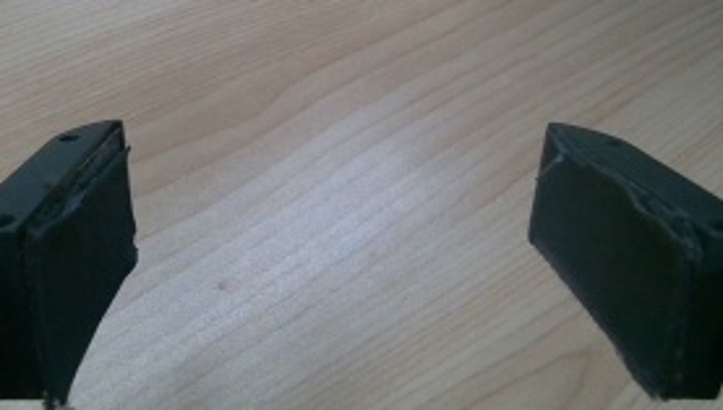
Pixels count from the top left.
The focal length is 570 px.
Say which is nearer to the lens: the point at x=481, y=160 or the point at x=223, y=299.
The point at x=223, y=299
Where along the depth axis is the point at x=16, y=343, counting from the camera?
About 7.1 centimeters
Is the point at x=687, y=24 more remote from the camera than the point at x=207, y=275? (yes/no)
Yes
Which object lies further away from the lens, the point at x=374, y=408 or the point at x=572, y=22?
The point at x=572, y=22
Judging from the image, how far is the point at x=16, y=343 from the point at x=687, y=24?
About 28.6 centimeters
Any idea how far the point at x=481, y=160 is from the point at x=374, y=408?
About 9.3 centimeters
